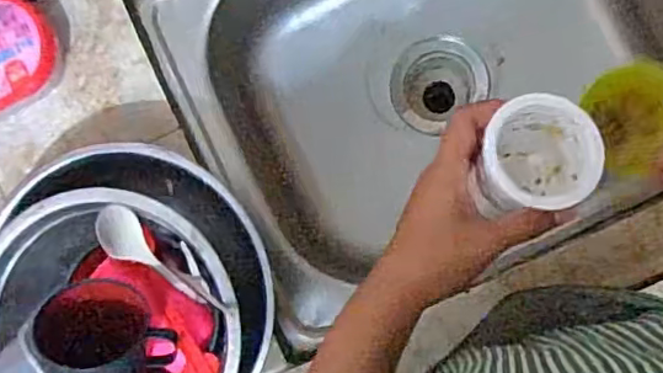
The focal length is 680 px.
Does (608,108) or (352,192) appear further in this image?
(352,192)

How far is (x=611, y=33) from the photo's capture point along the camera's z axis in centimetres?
71.0

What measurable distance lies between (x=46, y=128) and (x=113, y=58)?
9.7 centimetres

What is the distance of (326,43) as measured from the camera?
0.796 meters

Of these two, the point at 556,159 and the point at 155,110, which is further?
the point at 155,110

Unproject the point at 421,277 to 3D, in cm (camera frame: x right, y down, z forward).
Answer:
(5.8, 5.8, 43.3)

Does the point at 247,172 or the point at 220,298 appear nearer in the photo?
the point at 220,298

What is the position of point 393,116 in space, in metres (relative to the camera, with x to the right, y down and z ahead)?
(0.074, -0.083, 0.818)

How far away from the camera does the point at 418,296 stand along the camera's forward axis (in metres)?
0.432

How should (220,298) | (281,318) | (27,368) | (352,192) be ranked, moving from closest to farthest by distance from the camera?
(27,368) < (220,298) < (281,318) < (352,192)

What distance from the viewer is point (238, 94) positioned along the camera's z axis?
0.697 meters

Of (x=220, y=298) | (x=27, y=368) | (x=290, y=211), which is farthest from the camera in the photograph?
(x=290, y=211)

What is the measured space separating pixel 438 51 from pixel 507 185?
1.251 feet

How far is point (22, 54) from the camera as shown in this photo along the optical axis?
2.064ft

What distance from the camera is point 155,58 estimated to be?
677 millimetres

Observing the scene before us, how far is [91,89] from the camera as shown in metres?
0.679

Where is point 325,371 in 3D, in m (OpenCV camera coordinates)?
(-0.004, 0.117, 0.427)

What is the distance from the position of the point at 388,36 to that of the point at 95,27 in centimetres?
32.2

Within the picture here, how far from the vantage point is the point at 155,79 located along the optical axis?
67.3cm

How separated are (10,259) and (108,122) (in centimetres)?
17.3

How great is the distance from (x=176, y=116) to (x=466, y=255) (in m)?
0.355

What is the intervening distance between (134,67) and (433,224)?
1.240ft

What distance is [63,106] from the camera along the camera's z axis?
679 millimetres
